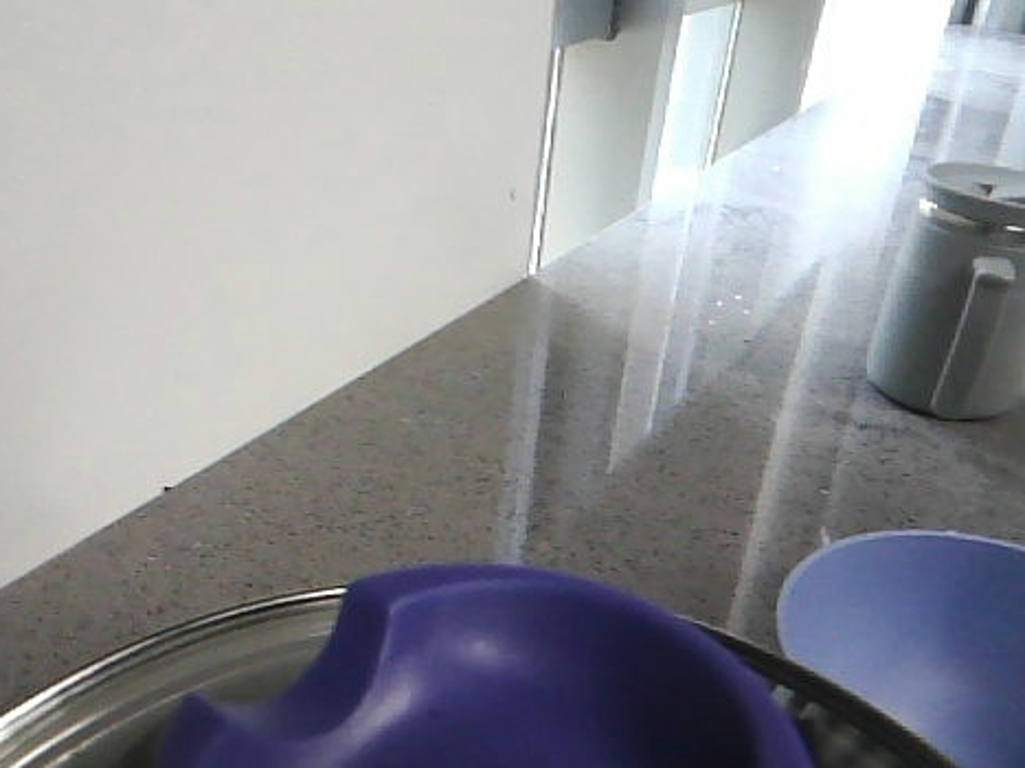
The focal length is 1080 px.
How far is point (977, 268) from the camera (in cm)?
57.2
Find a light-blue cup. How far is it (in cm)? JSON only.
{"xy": [1019, 659], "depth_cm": 40.0}
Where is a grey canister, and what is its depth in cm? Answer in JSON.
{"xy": [980, 264], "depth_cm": 57.6}
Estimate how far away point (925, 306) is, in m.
0.606
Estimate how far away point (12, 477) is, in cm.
41.0
